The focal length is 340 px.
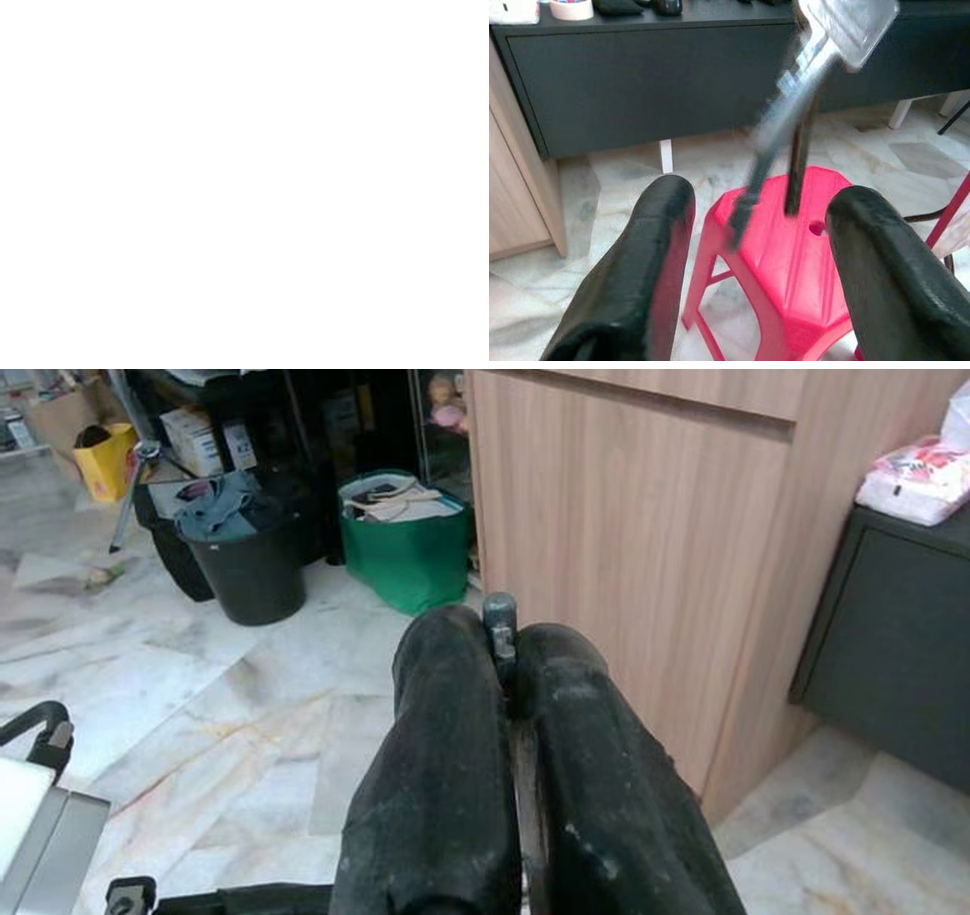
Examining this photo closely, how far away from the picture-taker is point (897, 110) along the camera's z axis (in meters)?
1.61

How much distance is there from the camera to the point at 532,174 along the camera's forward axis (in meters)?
0.78

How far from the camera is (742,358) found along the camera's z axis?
30.97 inches

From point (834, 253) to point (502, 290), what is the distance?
1.03m

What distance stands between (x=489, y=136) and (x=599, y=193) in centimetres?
52.4

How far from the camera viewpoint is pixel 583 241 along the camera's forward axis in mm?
1012

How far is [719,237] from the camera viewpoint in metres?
0.54

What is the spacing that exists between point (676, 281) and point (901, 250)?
2.03 inches

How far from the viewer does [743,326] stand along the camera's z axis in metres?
0.84

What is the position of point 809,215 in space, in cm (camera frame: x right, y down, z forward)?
(13.0, 5.7, 54.2)

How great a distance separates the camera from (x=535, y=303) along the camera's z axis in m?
0.86

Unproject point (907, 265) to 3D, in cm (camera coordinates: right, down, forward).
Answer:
(3.6, 1.7, 6.6)

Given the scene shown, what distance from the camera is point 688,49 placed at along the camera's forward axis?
898 mm

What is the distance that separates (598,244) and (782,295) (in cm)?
74.3

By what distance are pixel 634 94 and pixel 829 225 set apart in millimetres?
897

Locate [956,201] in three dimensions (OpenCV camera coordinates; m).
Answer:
(0.418, 0.039, 0.607)

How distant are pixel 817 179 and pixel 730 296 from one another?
0.46 m

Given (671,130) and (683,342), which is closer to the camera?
(683,342)

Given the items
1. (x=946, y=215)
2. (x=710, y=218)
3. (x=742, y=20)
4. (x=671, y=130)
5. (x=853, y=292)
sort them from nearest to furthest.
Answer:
1. (x=853, y=292)
2. (x=710, y=218)
3. (x=946, y=215)
4. (x=742, y=20)
5. (x=671, y=130)

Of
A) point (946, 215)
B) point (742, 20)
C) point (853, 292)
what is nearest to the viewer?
point (853, 292)

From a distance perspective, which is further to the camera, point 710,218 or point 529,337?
point 529,337

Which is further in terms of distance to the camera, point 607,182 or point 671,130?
point 607,182

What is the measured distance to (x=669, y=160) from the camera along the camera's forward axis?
48.55 inches
